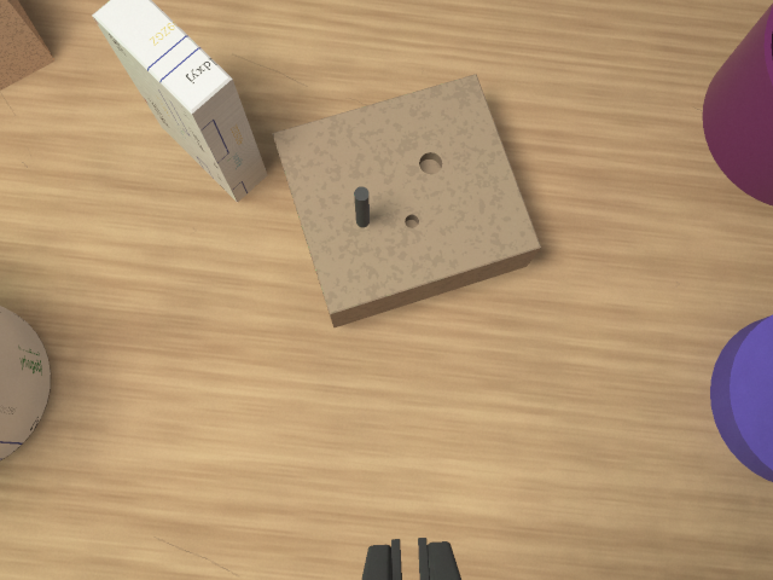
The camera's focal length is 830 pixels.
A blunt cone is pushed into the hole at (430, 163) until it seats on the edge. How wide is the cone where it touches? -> about 0.4 inches
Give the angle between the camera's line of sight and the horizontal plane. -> about 78 degrees
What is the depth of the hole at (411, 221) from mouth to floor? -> about 0.3 inches
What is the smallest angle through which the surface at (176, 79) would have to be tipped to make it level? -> about 0 degrees
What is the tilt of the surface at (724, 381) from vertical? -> about 1 degree
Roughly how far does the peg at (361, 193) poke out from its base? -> about 1.3 inches
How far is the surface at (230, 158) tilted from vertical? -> about 0 degrees
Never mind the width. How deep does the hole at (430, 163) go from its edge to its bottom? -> about 0.3 inches
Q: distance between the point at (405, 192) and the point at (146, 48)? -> about 4.1 inches
